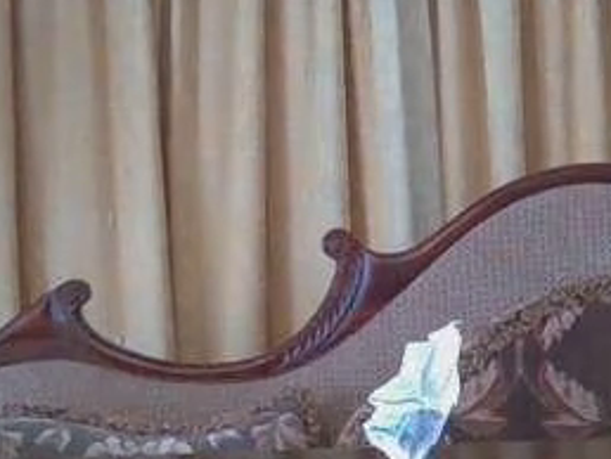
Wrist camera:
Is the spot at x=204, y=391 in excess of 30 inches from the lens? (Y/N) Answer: Y
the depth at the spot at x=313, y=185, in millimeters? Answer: Maybe 2416 millimeters.
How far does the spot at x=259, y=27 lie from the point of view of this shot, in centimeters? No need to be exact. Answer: I'd estimate 244 centimeters.
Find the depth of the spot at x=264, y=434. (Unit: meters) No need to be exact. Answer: About 1.67 meters.
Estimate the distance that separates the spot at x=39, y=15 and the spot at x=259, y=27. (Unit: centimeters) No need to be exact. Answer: I'd say 58 centimeters.
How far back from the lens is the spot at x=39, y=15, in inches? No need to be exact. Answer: I'd estimate 99 inches.
